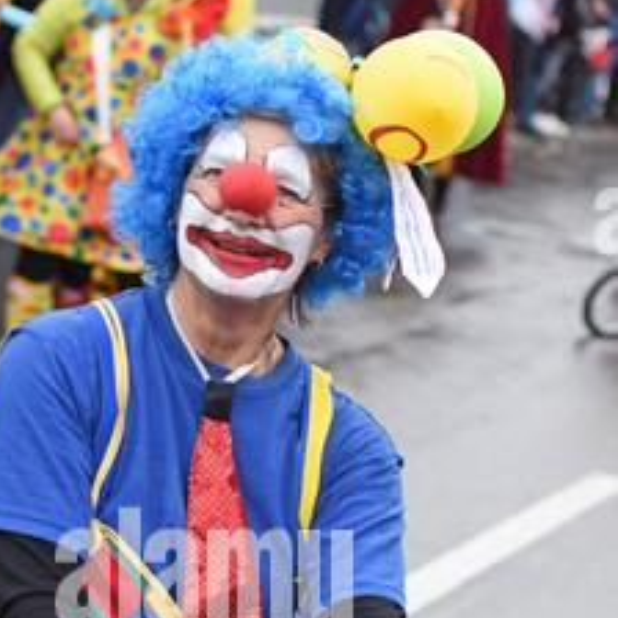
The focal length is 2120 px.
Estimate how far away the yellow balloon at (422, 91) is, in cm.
256.8
